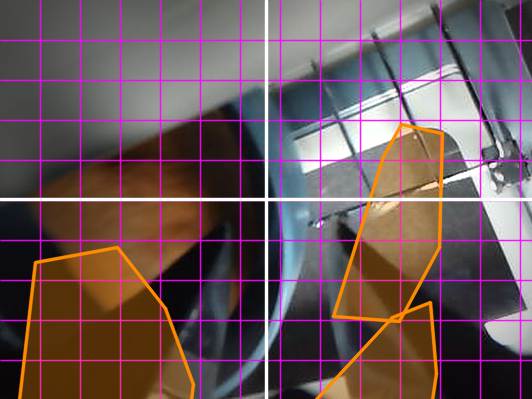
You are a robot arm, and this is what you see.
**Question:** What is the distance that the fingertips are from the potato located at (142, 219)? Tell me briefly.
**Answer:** The Euclidean distance from the gripper fingertips to the potato located at (142, 219) is 5 centimeters.

